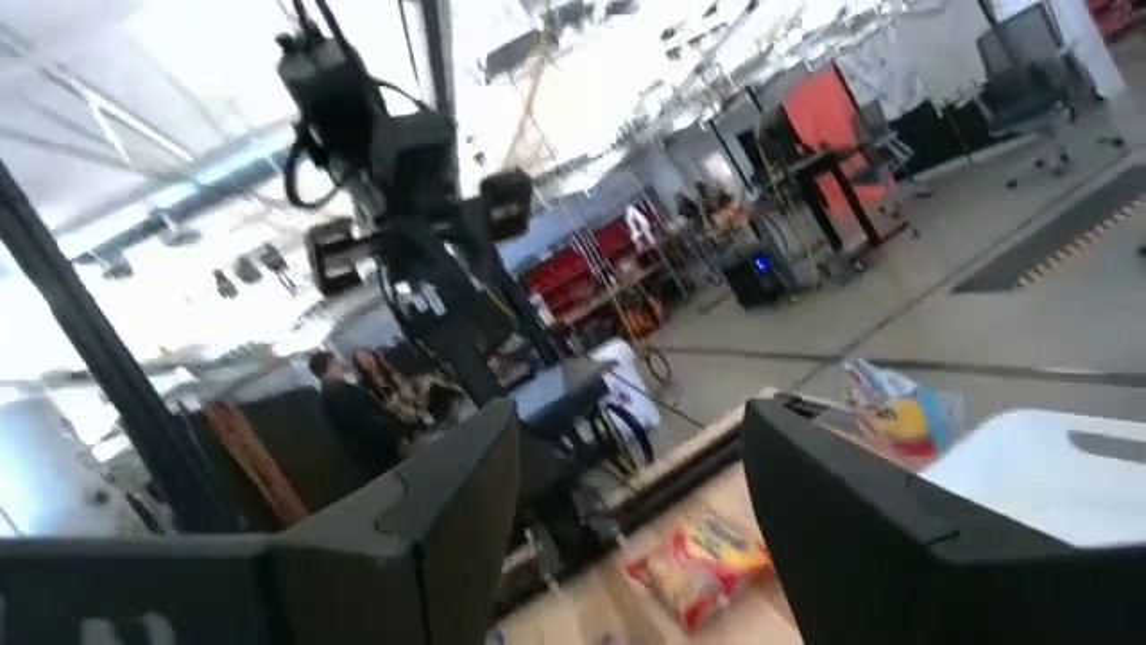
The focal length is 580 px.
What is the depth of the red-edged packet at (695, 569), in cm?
59.6
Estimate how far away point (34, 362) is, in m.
3.16
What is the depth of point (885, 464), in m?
0.08
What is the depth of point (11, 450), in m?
2.95
